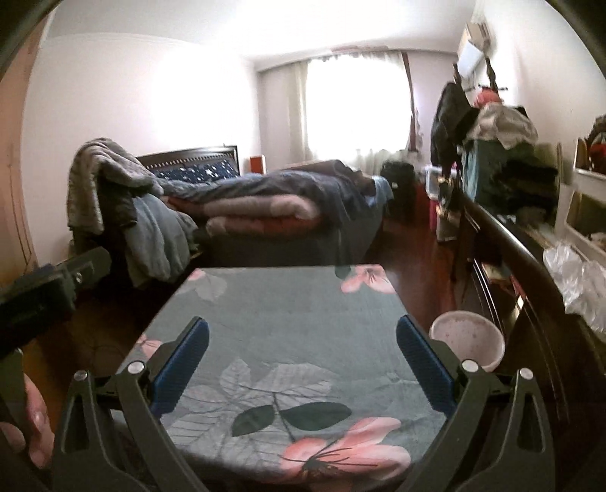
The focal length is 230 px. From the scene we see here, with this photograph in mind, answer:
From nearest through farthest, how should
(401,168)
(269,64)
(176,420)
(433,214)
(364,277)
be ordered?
(176,420) → (364,277) → (433,214) → (401,168) → (269,64)

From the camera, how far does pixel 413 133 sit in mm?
2586

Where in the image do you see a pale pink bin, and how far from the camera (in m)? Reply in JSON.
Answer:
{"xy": [469, 340], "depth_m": 0.523}

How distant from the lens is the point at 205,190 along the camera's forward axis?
105.1cm

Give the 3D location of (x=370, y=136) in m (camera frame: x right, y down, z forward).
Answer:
(0.926, -1.592, 2.863)

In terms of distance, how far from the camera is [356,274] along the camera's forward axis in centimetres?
61.7

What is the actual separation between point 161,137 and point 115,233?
197.7 cm

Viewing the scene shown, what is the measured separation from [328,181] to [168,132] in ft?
7.44

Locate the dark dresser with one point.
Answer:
[523, 246]

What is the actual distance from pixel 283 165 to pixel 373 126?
60.93 inches

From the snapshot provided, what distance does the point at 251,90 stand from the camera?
10.065 feet

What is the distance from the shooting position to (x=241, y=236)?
3.143 ft

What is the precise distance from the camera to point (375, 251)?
2046mm

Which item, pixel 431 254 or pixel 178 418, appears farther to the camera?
pixel 431 254

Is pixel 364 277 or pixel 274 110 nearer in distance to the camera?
pixel 364 277

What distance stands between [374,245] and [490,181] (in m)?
1.45

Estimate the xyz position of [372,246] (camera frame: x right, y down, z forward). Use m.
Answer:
(0.645, -0.043, 2.126)

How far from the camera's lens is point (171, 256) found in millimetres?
822

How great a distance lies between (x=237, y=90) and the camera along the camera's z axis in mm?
2805
